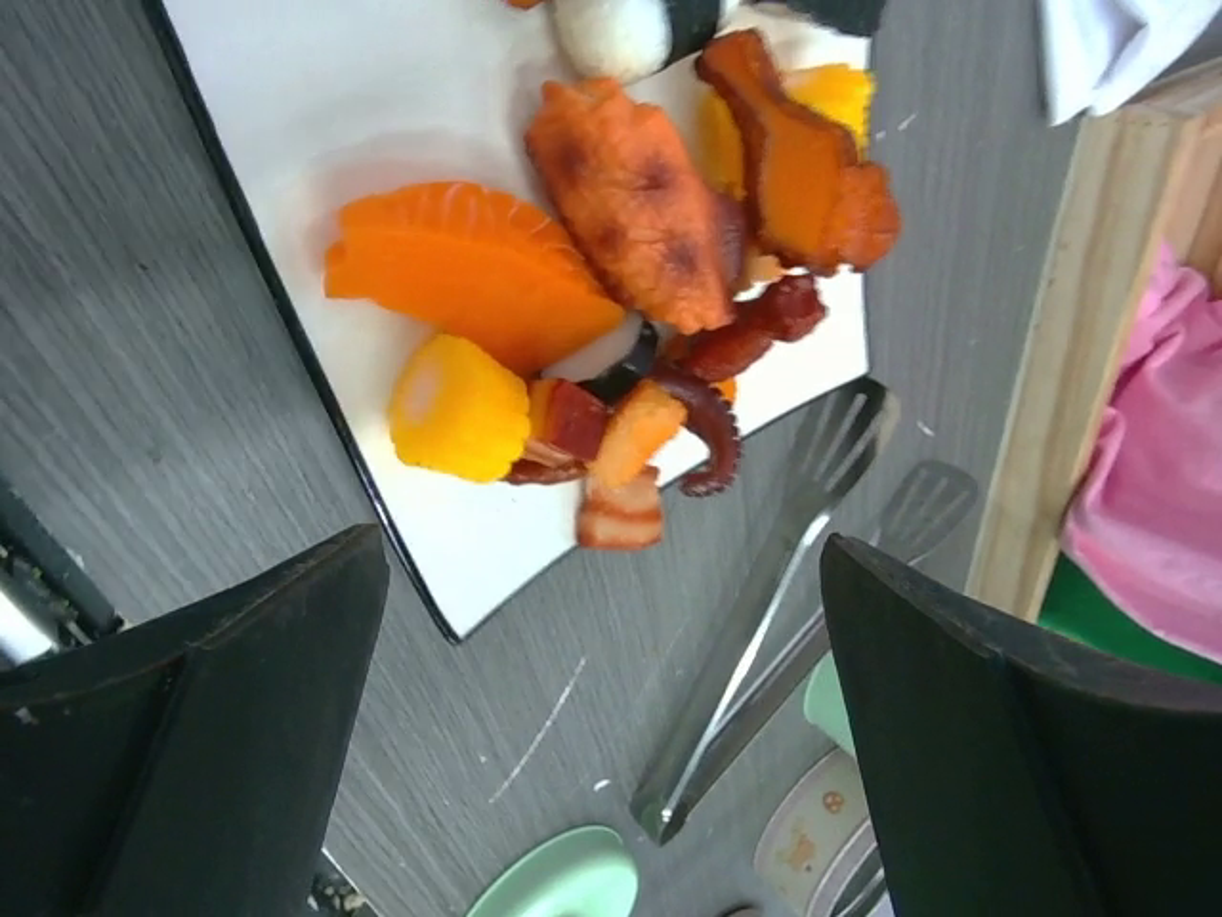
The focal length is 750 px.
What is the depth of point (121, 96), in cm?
15.5
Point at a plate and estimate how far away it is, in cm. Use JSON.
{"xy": [329, 104], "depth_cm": 17.0}
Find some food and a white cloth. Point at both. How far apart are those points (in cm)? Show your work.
Food: pixel (631, 195), depth ≈ 18.9 cm
White cloth: pixel (1104, 46), depth ≈ 34.8 cm
Offset across the image ≈ 26.0 cm
Depth offset = 34.8 − 18.9 = 15.9 cm
Distance = √(offset across the image² + depth offset²) = √(26.0² + 15.9²) = 30.5 cm
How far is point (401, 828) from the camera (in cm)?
30.8
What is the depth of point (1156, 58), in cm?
36.6
